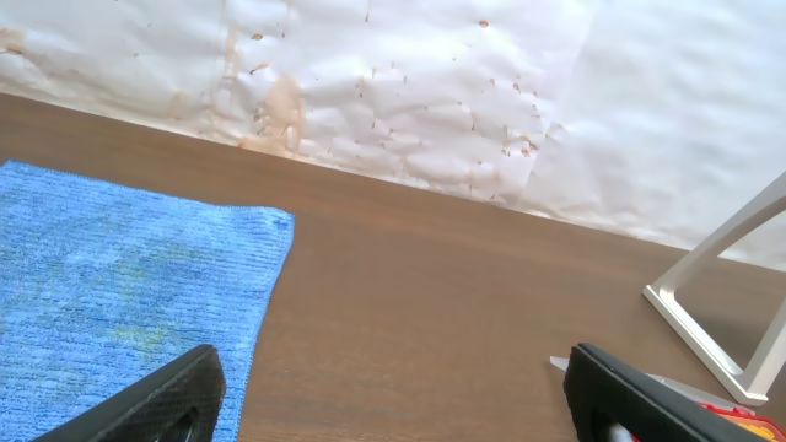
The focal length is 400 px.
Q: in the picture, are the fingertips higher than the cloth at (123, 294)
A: No.
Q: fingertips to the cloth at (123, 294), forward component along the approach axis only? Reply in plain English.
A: Along the gripper's pointing direction, the cloth at (123, 294) lies ahead of the fingertips by 0.162 metres.
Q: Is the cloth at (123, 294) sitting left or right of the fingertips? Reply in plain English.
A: To reach the cloth at (123, 294), the hand has to go left.
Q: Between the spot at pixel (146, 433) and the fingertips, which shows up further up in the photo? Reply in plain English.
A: In the photo, the fingertips appear further up.
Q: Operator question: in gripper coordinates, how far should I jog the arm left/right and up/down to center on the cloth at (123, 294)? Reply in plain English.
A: In the end effector's frame, pointing the fingers straight at the cloth at (123, 294) calls for a shift of 0.210 metres left and 0.110 metres down.
